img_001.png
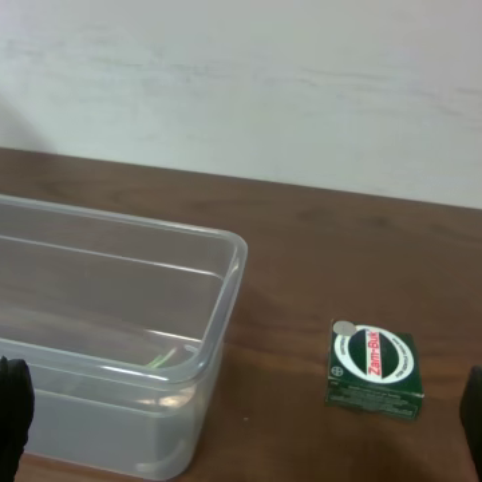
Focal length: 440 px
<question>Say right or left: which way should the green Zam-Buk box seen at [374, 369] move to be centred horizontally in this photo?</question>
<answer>left</answer>
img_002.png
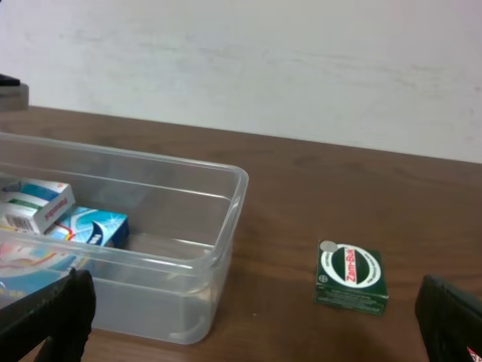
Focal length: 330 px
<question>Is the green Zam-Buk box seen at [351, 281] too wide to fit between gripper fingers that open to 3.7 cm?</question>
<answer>Yes.</answer>
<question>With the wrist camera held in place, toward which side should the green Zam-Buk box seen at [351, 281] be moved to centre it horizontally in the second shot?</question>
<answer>left</answer>
